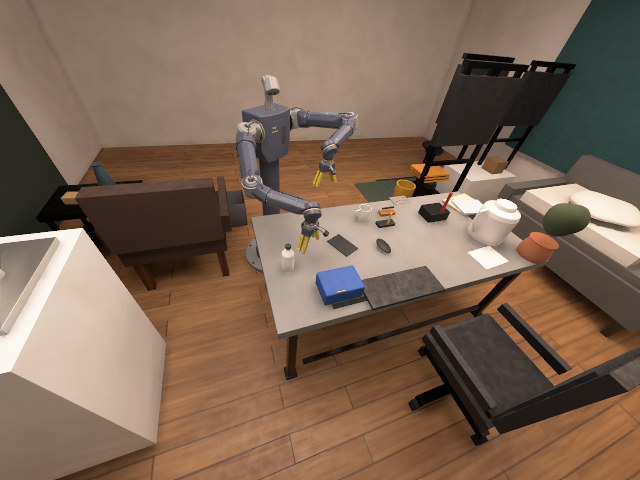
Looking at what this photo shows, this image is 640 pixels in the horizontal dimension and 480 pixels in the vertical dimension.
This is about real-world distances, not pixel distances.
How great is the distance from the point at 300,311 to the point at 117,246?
1359 mm

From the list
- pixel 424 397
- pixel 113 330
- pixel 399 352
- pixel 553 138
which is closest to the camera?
pixel 113 330

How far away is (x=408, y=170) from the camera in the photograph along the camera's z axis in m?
4.29

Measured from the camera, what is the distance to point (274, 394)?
1629 mm

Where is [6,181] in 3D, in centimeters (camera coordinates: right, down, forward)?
(-250.0, -46.7, 197.3)

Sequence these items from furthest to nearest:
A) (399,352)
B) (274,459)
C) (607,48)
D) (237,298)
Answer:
(607,48)
(237,298)
(399,352)
(274,459)

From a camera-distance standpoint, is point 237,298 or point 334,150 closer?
point 334,150

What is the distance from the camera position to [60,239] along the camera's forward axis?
1.00 meters

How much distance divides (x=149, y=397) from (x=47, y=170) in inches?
100.40

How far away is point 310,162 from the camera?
415.2 centimetres

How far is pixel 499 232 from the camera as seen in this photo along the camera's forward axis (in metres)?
1.68

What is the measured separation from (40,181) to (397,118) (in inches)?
215.22

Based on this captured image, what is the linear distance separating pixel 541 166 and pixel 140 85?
231.24 inches

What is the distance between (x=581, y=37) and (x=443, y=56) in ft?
6.88

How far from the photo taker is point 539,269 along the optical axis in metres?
2.76

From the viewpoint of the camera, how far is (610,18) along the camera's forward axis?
2722 mm

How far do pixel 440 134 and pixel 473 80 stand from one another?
0.46 metres

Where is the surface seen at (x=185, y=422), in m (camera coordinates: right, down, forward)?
(-0.804, 1.090, 1.478)

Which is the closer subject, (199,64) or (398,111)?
(199,64)

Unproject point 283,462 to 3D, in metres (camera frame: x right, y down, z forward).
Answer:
(-0.205, 1.250, 1.391)

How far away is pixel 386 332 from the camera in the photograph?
79.87 inches

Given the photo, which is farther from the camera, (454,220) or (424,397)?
(454,220)

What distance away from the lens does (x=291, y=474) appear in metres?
1.36
